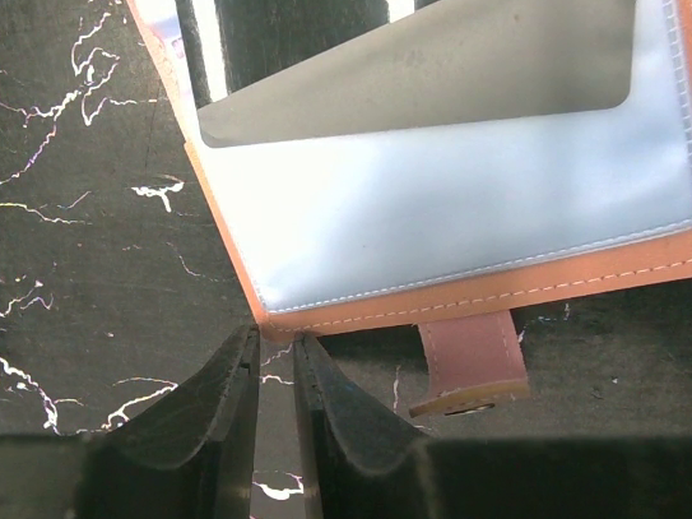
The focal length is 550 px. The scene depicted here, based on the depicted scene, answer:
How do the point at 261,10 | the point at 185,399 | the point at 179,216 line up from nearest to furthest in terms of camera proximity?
1. the point at 185,399
2. the point at 261,10
3. the point at 179,216

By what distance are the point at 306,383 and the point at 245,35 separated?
0.07m

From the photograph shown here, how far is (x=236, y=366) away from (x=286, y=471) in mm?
76

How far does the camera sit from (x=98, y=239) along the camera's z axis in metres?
0.16

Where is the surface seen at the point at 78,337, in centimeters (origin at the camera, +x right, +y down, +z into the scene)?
(-8.9, 2.6, 17.3)

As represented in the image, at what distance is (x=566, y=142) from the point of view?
0.11 m

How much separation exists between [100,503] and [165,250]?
126mm

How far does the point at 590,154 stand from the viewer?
0.11m

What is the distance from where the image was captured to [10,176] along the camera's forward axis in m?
0.16

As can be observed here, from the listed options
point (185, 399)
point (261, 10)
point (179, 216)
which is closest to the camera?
point (185, 399)

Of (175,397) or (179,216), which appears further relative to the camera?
(179,216)

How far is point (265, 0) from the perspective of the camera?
0.368ft

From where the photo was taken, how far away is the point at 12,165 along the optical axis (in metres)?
0.15

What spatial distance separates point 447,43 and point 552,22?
0.02m

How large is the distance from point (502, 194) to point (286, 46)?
0.05m

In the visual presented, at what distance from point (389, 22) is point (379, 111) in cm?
1.7

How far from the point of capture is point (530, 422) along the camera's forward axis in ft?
0.47

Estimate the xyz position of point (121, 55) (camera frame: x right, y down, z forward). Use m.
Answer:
(-0.057, -0.051, 0.134)

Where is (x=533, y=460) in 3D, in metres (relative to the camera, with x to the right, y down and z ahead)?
(0.011, 0.012, 0.033)

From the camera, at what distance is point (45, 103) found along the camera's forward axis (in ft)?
0.47

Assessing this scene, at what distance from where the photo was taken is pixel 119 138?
0.469ft
